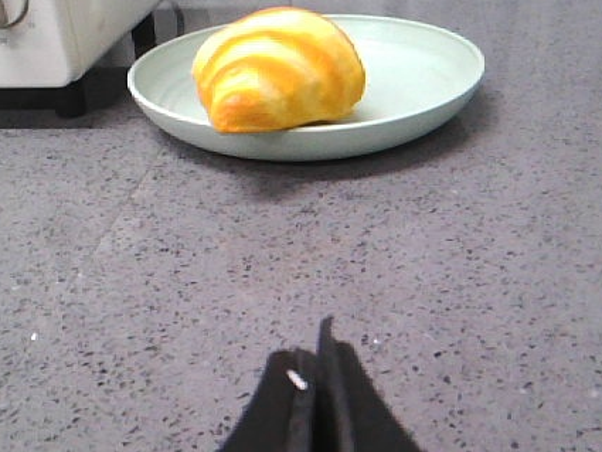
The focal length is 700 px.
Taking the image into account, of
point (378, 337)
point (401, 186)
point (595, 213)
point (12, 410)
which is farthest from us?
point (401, 186)

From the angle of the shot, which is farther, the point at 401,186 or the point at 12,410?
the point at 401,186

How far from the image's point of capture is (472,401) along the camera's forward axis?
20.5 cm

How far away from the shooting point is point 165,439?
0.197m

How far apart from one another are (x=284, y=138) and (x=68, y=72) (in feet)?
0.451

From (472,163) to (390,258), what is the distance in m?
0.091

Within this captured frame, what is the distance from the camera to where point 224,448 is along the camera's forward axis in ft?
0.274

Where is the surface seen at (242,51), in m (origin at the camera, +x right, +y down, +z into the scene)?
(-0.025, -0.076, 0.302)

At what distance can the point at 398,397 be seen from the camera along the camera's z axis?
207 millimetres

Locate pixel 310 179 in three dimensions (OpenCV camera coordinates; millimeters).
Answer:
(5, -22, 329)

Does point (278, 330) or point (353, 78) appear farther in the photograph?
point (353, 78)

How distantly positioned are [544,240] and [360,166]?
0.098 m

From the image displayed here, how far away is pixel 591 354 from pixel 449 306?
0.047 meters

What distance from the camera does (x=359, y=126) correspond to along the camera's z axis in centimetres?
31.0

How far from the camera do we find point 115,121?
0.402m

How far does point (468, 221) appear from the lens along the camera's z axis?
0.952ft

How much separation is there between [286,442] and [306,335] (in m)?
0.149

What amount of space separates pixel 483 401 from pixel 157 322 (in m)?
0.111

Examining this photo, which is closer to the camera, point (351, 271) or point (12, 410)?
point (12, 410)

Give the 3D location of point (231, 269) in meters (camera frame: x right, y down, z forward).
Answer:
(-0.027, 0.017, 0.268)

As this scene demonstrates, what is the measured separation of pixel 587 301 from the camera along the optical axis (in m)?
0.242

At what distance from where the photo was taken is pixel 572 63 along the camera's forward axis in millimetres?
450

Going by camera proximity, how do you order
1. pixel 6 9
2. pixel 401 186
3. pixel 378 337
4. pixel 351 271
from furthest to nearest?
pixel 6 9 > pixel 401 186 > pixel 351 271 > pixel 378 337
